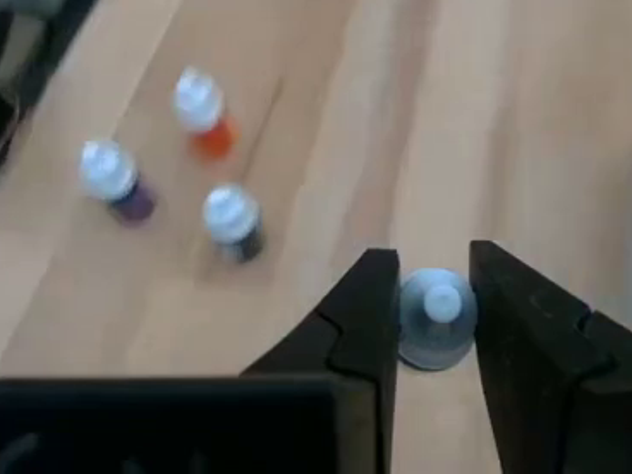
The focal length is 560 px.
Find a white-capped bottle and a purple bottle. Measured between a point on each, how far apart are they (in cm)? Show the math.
White-capped bottle: pixel (232, 213), depth ≈ 20.9 cm
Purple bottle: pixel (114, 184), depth ≈ 22.2 cm
Gap across the image ≈ 5.2 cm
Depth gap = 22.2 − 20.9 = 1.3 cm
Distance = √(gap across the image² + depth gap²) = √(5.2² + 1.3²) = 5.4 cm
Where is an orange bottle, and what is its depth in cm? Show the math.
Pixel: (198, 98)
Opposite edges: (181, 121), (223, 107)
Size in the image = √((223 − 181)² + (121 − 107)²) = 44 px
Physical size ≈ 1.9 cm
Distance from the camera = focal length × physical size / size in the image = 560 × 1.9 / 44 = 24.2 cm
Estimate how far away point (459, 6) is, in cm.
32.0
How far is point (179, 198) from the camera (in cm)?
25.5
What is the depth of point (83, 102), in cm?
27.6
